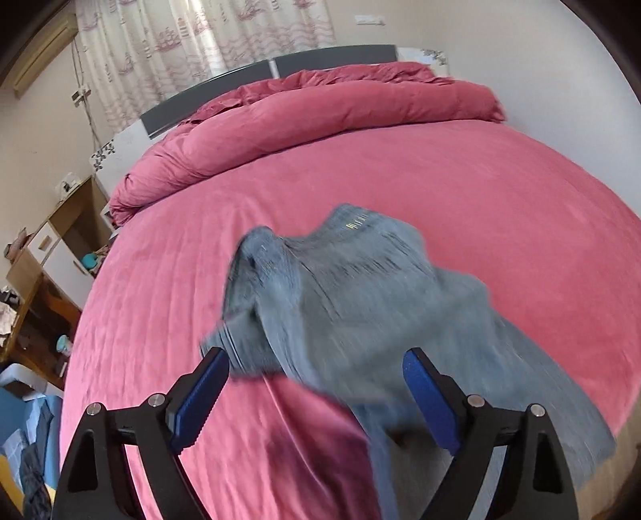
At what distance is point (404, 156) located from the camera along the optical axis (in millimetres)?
522

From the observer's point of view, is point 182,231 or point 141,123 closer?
point 182,231

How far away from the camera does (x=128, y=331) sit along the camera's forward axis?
0.346 m

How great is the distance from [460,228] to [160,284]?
0.532m

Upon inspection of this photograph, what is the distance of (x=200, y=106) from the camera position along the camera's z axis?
3.841 feet

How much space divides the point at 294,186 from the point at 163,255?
0.326 m

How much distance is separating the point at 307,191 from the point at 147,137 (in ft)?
4.922

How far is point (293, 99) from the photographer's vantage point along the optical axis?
653 millimetres

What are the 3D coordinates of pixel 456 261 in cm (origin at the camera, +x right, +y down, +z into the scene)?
(19.1, -2.4, 29.7)

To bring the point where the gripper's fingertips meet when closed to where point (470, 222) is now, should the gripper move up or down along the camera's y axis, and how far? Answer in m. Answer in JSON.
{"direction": "up", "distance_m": 0.129}

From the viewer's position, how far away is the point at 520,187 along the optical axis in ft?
1.238

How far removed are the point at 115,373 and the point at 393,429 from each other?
419 millimetres

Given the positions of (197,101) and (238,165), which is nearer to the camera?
(238,165)

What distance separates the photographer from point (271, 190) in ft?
1.722

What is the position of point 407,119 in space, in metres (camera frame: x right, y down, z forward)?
(0.327, -0.570, 0.703)

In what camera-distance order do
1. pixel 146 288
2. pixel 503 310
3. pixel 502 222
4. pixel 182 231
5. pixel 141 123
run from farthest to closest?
pixel 141 123 > pixel 182 231 > pixel 146 288 > pixel 502 222 > pixel 503 310

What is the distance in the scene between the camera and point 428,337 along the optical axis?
0.579 ft

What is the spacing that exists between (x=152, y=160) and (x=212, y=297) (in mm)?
705

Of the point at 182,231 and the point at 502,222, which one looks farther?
the point at 182,231

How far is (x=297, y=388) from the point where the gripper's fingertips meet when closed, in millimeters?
130

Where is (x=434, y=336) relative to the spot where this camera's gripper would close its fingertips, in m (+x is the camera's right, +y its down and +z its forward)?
(0.093, 0.009, 0.047)

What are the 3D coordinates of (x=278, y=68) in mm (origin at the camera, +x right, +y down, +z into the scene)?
(-239, -1351, 1147)

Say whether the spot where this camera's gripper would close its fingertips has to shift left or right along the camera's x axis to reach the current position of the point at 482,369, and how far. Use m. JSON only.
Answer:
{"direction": "right", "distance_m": 0.131}

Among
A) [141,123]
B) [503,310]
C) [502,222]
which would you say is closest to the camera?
[503,310]

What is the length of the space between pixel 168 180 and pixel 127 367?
0.649 meters

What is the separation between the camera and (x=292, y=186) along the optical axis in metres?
0.516

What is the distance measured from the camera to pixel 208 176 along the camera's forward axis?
713 mm
